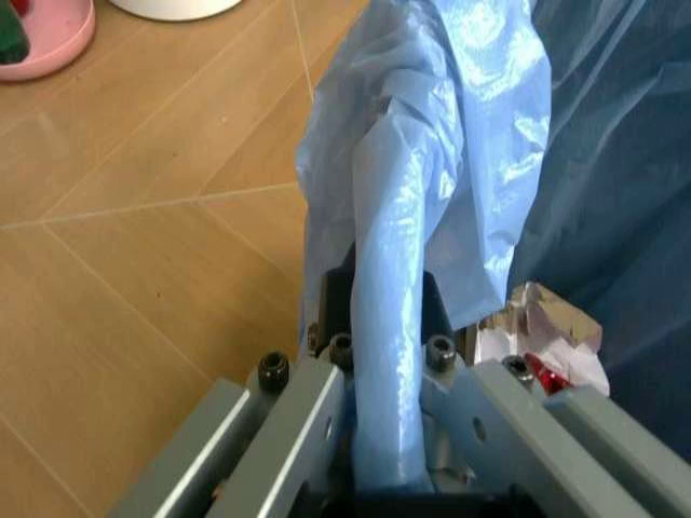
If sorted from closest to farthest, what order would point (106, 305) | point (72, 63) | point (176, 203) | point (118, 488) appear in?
point (118, 488), point (106, 305), point (176, 203), point (72, 63)

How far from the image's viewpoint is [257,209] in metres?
0.508

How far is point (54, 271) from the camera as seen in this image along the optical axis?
436 millimetres

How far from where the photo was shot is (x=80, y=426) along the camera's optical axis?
1.228ft

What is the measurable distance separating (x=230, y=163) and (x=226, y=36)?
0.238m

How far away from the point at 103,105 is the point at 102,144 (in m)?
0.065

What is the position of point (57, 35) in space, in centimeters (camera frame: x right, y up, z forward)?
(-47.5, 28.5, 57.9)

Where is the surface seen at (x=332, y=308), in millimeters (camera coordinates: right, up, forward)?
(-3, -11, 109)

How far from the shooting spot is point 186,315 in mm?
435

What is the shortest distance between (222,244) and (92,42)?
0.400 meters

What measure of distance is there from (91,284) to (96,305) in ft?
0.084

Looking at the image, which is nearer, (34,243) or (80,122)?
(34,243)

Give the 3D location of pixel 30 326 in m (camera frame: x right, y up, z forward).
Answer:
(-0.366, -0.057, 0.408)

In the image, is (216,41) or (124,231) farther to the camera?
(216,41)

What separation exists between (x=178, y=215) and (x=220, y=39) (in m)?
0.304

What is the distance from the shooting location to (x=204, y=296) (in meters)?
0.448

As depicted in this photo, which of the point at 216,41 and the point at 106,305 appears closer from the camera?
the point at 106,305

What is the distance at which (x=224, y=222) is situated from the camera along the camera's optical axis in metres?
0.492

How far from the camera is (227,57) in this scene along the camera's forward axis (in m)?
0.626

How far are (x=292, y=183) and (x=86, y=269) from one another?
0.283 meters

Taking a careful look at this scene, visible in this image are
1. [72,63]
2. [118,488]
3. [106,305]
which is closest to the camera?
[118,488]

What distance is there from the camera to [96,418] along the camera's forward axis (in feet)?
1.244

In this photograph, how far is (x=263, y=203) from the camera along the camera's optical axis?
0.512 metres
